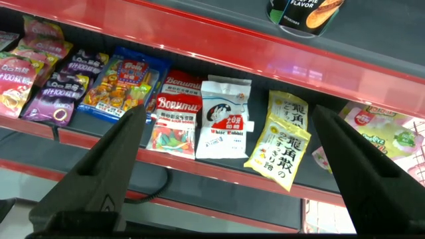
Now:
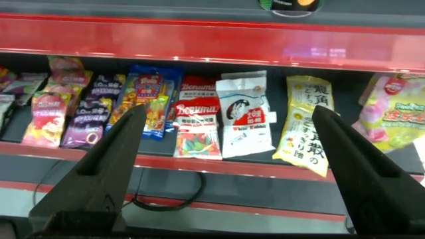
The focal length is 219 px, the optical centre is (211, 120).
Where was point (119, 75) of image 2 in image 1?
[102, 54]
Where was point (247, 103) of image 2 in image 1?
[228, 109]
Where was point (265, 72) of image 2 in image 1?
[250, 81]
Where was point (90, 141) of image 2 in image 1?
[57, 117]
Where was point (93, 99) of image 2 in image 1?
[68, 73]
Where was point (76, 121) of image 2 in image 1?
[44, 93]
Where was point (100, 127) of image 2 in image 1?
[71, 105]
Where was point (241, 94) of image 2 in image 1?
[224, 98]
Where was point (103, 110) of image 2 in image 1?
[78, 87]
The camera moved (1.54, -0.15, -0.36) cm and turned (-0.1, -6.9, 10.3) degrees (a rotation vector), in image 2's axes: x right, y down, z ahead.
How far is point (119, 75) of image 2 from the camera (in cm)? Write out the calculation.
In image 1: (102, 54)
Lens distortion: small
Corrected for the turn = (102, 54) rotated by (0.1, 6.9, -10.3) degrees = (124, 74)
Disparity in x = 124 - 119 = 5 px, too small to triangulate
Depth ≈ 70.2 cm
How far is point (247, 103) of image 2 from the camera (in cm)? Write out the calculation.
In image 1: (228, 109)
Lens distortion: small
Corrected for the turn = (228, 109) rotated by (0.1, 6.9, -10.3) degrees = (252, 103)
Disparity in x = 252 - 247 = 5 px, too small to triangulate
Depth ≈ 60.5 cm
